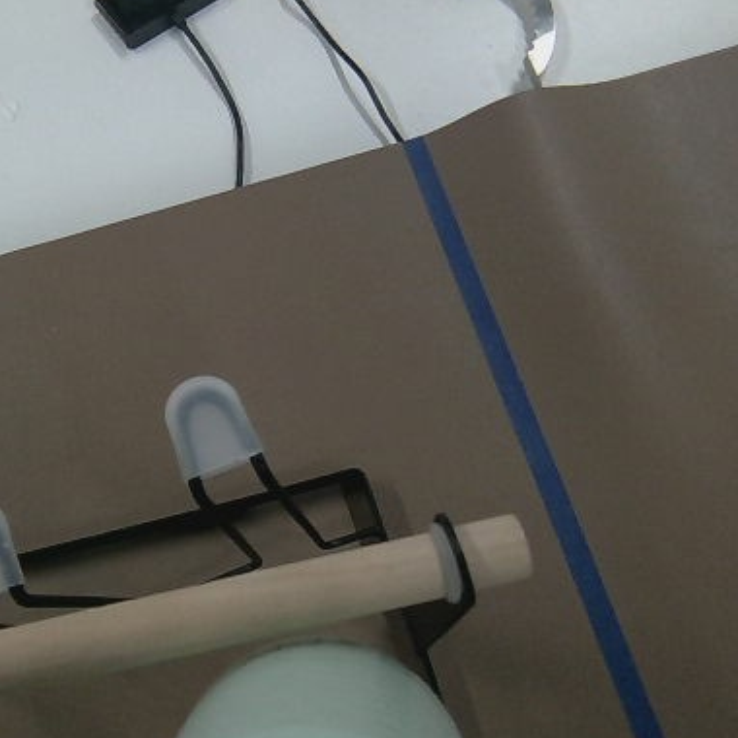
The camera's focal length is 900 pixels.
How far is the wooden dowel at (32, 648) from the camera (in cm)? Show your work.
True span ≈ 1.2 cm
Opposite edges: (27, 624), (40, 683)
Apparent span = sqrt((40 - 27)^2 + (683 - 624)^2) = 60 px
Depth = focal length * true span / apparent span = 900 * 1.2 / 60 = 18.0 cm
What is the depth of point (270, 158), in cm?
54.0
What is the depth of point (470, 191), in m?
0.42
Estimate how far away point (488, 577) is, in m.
0.18
